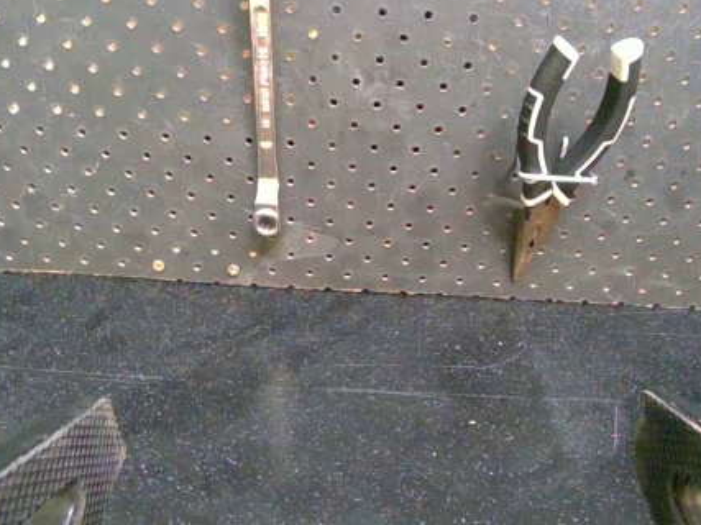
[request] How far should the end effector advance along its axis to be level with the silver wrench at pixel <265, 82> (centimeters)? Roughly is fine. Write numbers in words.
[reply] Twenty-four centimetres.
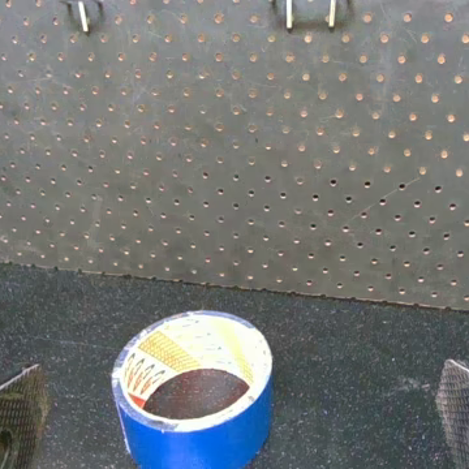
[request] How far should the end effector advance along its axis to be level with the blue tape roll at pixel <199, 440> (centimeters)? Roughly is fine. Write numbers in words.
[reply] Five centimetres.
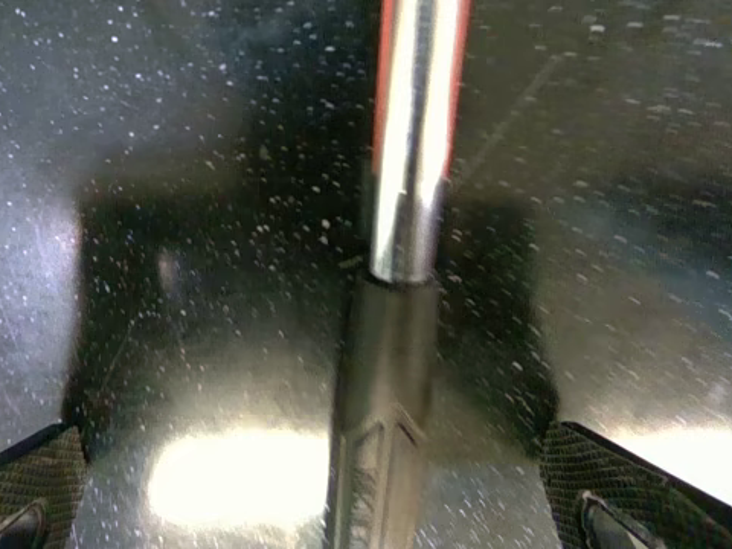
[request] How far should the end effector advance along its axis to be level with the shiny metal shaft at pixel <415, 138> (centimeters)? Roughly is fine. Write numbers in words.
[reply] One centimetre.
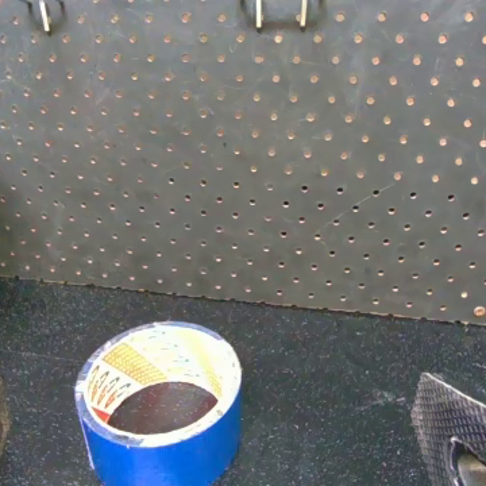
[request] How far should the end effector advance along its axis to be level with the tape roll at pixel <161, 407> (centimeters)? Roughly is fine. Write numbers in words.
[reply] Eleven centimetres.
